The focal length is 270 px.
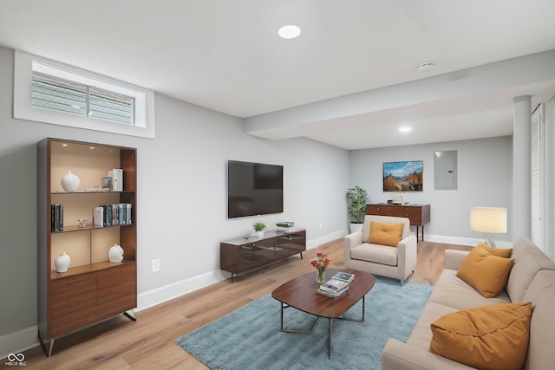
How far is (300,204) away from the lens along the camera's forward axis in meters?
5.56

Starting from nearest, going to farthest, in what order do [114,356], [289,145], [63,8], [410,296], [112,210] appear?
[63,8]
[114,356]
[112,210]
[410,296]
[289,145]

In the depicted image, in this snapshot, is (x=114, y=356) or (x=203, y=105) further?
(x=203, y=105)

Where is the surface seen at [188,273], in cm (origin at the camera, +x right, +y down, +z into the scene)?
(-114, 113, 348)

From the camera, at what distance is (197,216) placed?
143 inches

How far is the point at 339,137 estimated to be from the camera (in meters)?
5.71

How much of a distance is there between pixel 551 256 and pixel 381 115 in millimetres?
2257

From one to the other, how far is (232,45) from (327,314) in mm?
2209

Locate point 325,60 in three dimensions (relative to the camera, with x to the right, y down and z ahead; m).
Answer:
(0.42, -1.10, 2.39)

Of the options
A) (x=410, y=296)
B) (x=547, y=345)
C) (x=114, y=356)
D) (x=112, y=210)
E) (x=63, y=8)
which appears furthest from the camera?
(x=410, y=296)

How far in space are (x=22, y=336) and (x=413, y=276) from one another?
4397 mm

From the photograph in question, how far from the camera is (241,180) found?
4203mm

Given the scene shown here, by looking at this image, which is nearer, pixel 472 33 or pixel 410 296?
pixel 472 33

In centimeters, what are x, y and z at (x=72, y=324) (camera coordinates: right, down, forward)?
(-171, 116, 226)

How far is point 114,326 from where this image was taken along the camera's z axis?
2.62 meters

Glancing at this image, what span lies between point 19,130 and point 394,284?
14.1 feet

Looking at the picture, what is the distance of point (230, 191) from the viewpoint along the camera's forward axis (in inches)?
159

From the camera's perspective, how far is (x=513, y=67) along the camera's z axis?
7.74 feet

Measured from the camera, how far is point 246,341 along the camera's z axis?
231cm

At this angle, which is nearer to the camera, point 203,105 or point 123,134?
point 123,134

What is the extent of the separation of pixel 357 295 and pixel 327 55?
2.10m

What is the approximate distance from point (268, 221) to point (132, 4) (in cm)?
363

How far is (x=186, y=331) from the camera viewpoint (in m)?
2.52
